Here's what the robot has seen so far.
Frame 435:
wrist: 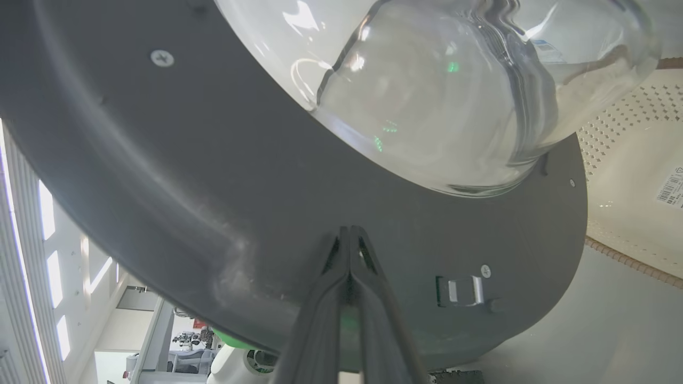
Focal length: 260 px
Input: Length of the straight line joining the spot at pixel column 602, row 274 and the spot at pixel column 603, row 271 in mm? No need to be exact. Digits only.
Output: 4
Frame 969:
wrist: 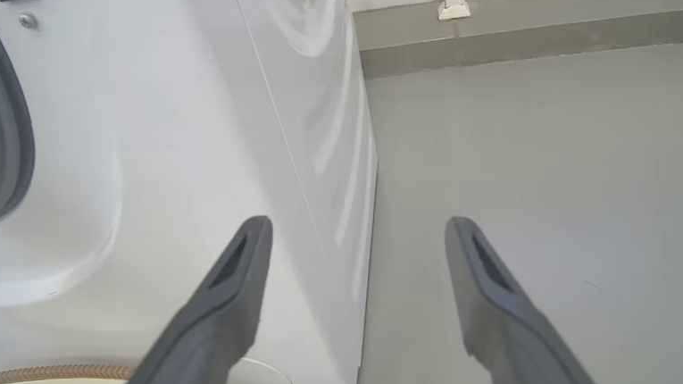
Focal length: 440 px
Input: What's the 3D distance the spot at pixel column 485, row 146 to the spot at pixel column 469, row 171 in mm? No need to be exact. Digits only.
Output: 68
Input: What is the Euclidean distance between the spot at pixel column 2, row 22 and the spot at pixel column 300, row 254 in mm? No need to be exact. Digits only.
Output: 216
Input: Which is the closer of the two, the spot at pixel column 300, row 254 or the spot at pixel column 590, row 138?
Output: spot at pixel column 300, row 254
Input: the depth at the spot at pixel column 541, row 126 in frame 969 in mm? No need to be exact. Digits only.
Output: 725
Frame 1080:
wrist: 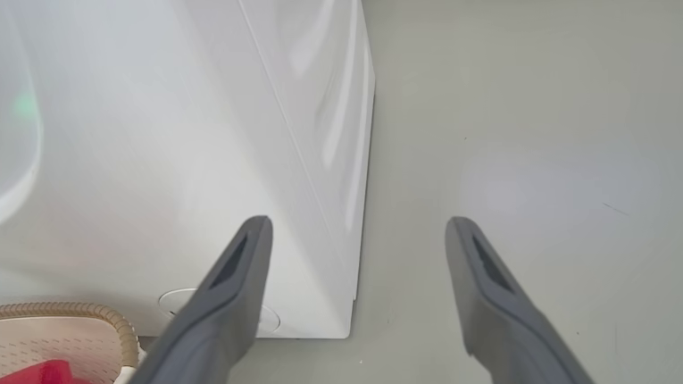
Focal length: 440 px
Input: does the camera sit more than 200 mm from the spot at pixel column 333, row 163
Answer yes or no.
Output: Yes
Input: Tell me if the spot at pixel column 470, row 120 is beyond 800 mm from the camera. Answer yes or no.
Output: No
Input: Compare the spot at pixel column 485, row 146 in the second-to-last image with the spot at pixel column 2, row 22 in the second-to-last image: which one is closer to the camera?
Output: spot at pixel column 2, row 22 in the second-to-last image
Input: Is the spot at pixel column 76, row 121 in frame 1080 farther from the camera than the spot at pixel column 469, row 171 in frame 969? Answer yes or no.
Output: No
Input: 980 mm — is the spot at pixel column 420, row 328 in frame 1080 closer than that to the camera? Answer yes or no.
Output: Yes
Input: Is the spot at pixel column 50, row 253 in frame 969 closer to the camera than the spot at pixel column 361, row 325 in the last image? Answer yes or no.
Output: Yes
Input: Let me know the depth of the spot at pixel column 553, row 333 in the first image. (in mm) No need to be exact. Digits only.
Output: 428
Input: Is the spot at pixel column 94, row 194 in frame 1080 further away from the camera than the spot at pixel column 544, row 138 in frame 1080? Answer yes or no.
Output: No
